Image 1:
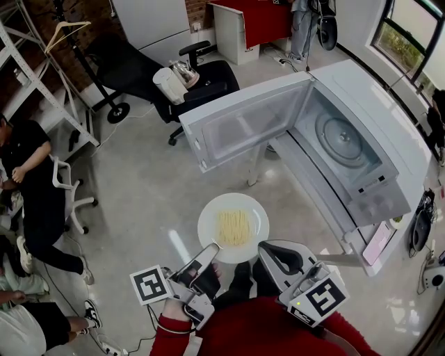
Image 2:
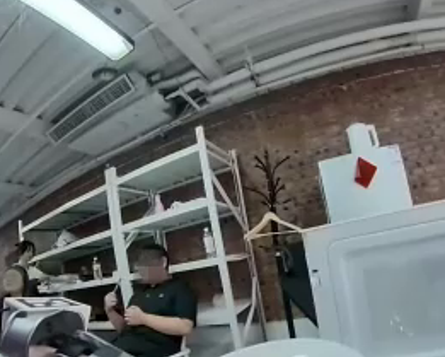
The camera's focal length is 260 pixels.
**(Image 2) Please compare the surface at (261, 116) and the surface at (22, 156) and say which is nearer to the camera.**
the surface at (261, 116)

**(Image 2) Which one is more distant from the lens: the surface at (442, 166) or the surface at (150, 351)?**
the surface at (442, 166)

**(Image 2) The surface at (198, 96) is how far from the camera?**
about 2.43 metres

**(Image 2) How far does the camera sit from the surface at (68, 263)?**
about 3.00 metres

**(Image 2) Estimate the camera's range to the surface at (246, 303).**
about 1.88 metres

